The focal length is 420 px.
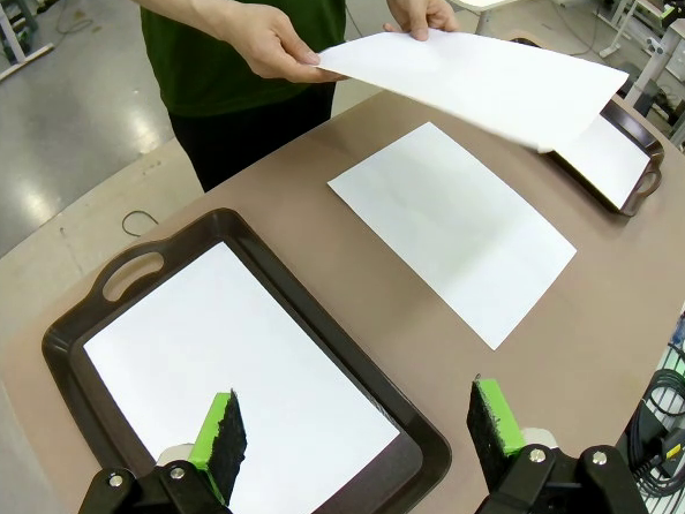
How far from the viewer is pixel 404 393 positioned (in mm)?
421

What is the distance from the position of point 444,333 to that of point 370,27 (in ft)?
7.152

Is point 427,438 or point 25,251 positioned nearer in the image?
point 427,438

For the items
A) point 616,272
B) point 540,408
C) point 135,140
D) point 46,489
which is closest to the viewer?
point 540,408

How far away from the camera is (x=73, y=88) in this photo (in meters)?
1.821

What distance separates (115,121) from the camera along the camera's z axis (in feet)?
5.611

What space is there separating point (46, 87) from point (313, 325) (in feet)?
7.909

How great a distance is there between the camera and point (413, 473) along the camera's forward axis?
377 millimetres

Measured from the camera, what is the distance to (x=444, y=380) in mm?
431

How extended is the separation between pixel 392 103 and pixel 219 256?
0.368 metres

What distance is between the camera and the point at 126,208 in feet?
4.905

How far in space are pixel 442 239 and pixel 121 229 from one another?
1351 mm

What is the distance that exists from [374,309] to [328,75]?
0.256 meters

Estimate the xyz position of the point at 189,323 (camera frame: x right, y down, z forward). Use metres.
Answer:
(-0.168, 0.072, 0.434)

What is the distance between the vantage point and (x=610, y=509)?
70mm

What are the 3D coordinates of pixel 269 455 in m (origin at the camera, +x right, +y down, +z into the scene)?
(-0.072, 0.196, 0.375)

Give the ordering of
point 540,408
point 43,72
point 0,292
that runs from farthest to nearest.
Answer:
point 43,72, point 0,292, point 540,408

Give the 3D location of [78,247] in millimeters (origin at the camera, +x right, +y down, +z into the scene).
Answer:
(-1026, -44, 1403)

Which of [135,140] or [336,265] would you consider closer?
[336,265]

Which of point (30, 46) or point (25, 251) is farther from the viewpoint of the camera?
point (30, 46)

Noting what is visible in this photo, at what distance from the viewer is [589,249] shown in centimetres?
53.0

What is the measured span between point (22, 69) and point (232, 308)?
273.6 cm

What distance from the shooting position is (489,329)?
46.3 centimetres
